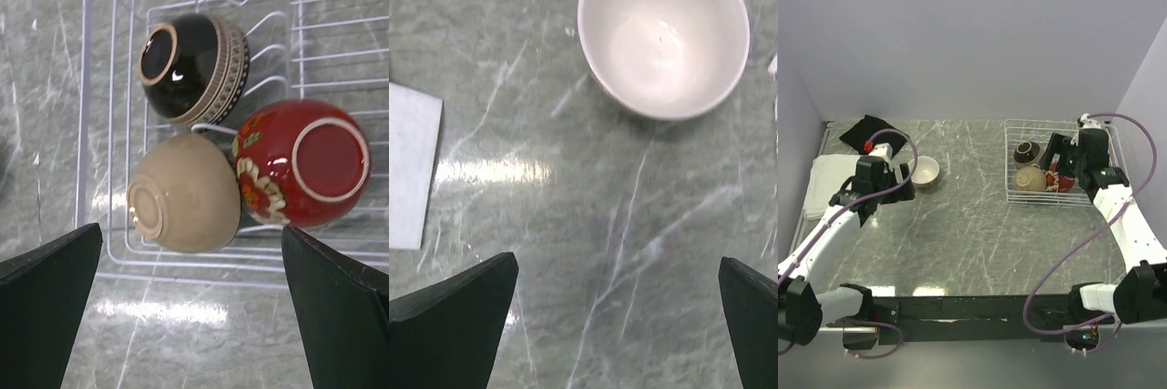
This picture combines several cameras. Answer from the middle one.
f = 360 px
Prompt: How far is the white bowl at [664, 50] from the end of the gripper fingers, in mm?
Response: 203

